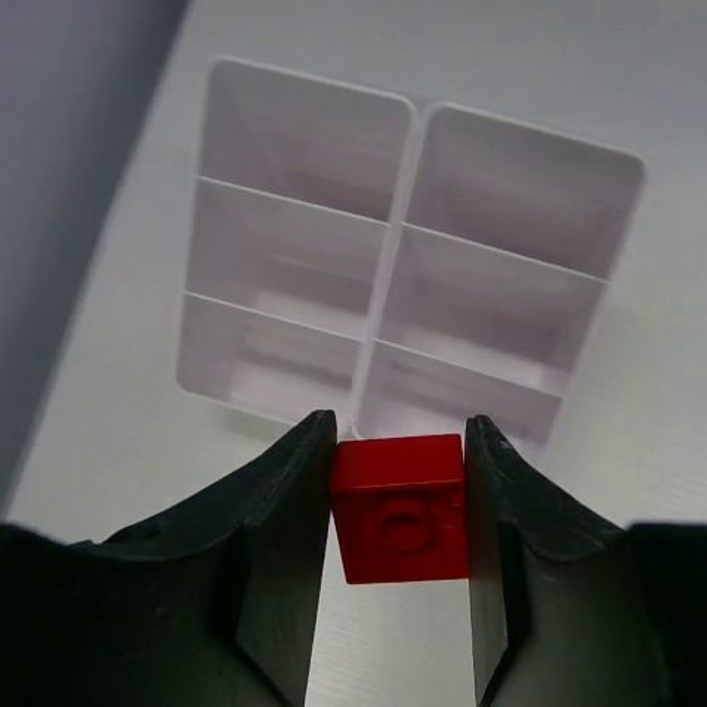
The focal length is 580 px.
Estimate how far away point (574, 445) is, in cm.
34.6
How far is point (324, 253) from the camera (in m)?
0.33
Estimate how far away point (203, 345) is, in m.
0.31
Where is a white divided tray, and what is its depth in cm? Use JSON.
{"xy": [401, 259], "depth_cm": 27.2}
